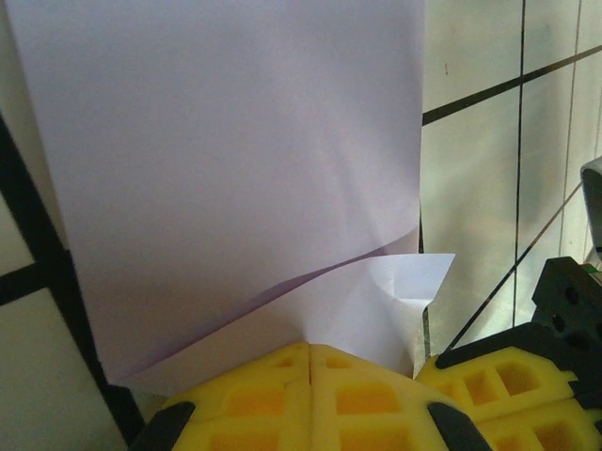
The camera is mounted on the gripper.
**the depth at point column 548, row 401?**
10.5 cm

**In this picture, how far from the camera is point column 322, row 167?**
8.8 cm

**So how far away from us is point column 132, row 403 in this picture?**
6.6 cm

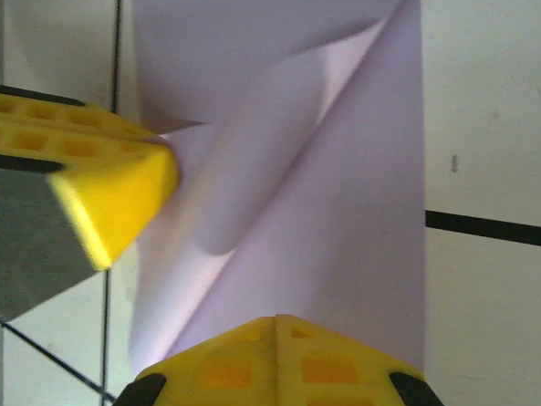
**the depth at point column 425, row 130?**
8.5 cm

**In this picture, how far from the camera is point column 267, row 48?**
10.6 cm

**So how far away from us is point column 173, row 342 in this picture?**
13.4 cm

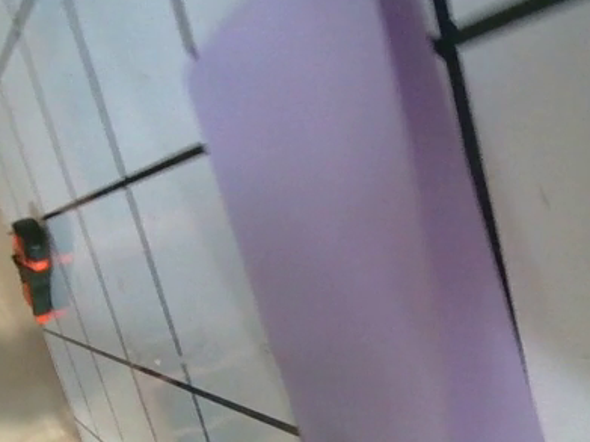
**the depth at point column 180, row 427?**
32.1 cm

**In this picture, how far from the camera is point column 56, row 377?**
69.8 cm

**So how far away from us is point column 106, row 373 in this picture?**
43.8 cm

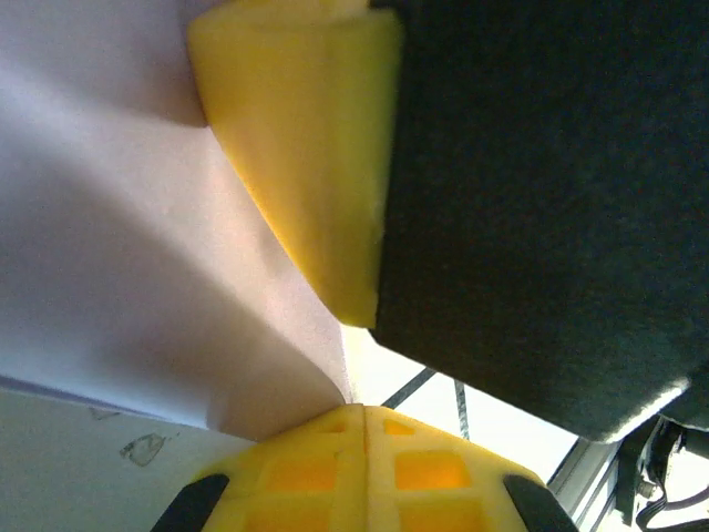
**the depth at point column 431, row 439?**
7.4 cm

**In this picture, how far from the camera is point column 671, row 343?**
3.7 cm

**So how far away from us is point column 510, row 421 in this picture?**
14.8 cm

